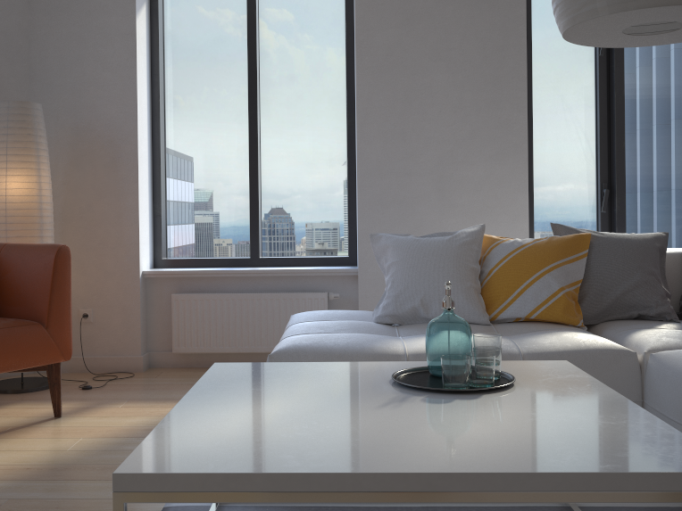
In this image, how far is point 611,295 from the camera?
11.4ft

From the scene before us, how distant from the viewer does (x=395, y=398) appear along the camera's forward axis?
1.97 metres

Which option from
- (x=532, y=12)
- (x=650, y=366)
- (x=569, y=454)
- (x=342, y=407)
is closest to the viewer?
(x=569, y=454)

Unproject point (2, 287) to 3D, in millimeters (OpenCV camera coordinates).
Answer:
(-1595, 152, 3687)

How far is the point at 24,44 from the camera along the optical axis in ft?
15.1

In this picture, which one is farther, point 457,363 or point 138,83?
point 138,83

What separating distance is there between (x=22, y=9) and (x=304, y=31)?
68.0 inches

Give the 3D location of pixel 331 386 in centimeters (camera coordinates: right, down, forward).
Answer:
(-3, 35, 211)

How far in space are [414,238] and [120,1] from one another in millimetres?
2391

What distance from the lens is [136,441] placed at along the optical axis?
3.21 m

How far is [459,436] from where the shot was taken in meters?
1.62

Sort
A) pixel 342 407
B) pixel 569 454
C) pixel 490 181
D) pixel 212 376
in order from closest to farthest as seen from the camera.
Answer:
pixel 569 454 → pixel 342 407 → pixel 212 376 → pixel 490 181

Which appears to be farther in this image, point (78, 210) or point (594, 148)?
point (594, 148)

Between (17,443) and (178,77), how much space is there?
8.93 feet

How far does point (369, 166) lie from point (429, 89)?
1.88 ft

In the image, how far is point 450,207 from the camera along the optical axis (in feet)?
15.3

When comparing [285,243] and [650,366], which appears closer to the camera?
[650,366]

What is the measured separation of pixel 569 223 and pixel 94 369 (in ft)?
10.2

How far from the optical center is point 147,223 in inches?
192

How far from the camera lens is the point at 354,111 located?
4978 millimetres

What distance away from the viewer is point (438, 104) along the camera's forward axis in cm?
464

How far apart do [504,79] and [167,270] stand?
7.55 ft

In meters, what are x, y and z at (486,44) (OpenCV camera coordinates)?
(0.85, -1.24, 4.62)
